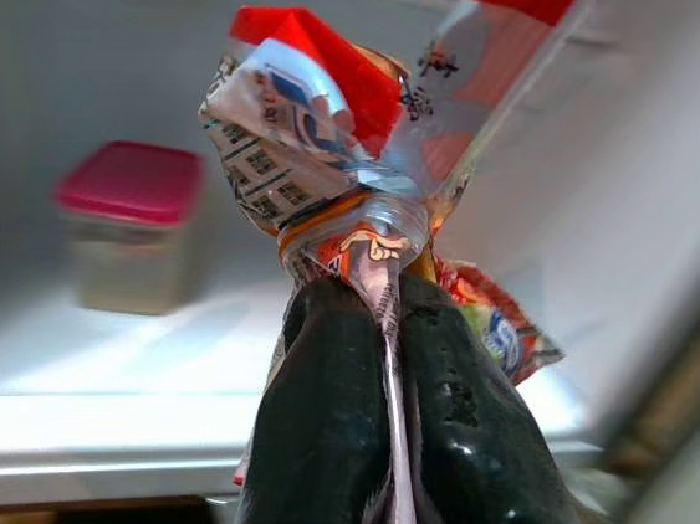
Looking at pixel 361,167 and pixel 158,492, what sits nearer the lens is pixel 361,167.
Looking at pixel 359,375 and pixel 88,240, what sits nearer the lens is pixel 359,375.
Looking at pixel 538,40 and pixel 92,386, what sits nearer the lens is pixel 538,40.
From the viewpoint of this photo, pixel 591,227 is 272 millimeters away.
The real-world distance between pixel 538,40 and pixel 92,386 is approximately 229 millimeters.
